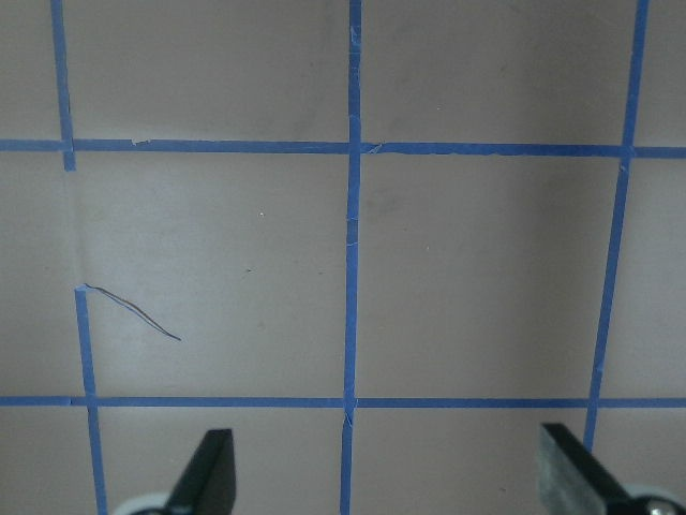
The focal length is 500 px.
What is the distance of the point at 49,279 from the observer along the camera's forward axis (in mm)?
451

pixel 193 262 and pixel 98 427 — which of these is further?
pixel 98 427

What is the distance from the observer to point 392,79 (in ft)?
1.379

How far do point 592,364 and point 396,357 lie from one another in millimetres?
189

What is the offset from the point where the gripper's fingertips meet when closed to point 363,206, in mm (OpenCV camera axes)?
(5, -103, 282)

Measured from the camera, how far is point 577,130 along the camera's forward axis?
17.01 inches

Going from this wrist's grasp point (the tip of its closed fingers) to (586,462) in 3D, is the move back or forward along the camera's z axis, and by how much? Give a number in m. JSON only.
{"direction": "back", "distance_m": 0.040}

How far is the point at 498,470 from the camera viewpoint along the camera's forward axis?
50.1 centimetres

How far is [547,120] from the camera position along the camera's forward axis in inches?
16.92

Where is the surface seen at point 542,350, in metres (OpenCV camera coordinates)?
(0.188, 0.088, 0.475)

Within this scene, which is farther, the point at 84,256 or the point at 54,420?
the point at 54,420

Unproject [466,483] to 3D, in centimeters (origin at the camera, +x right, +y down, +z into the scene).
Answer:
(12.3, 22.8, 50.3)

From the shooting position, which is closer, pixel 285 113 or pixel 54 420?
pixel 285 113

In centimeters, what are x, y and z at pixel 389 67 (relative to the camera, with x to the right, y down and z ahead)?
(3.7, -16.0, 41.8)

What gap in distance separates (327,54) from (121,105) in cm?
17.9

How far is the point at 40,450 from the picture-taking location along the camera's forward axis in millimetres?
487

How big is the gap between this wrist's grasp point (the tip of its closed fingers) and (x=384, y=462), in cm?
36.8

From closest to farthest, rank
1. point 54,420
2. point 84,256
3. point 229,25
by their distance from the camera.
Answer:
point 229,25 → point 84,256 → point 54,420

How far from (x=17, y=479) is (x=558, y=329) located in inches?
21.70

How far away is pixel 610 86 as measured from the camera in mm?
425

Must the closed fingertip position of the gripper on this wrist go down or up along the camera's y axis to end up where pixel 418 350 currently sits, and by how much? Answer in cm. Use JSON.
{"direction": "down", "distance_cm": 3.0}

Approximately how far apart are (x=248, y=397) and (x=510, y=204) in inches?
11.97

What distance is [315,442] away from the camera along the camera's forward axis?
49.1cm

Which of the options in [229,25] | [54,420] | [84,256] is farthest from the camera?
[54,420]

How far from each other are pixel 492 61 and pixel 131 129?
0.311m

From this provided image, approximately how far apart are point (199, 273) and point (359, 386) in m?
0.185

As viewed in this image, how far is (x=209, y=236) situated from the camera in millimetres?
446
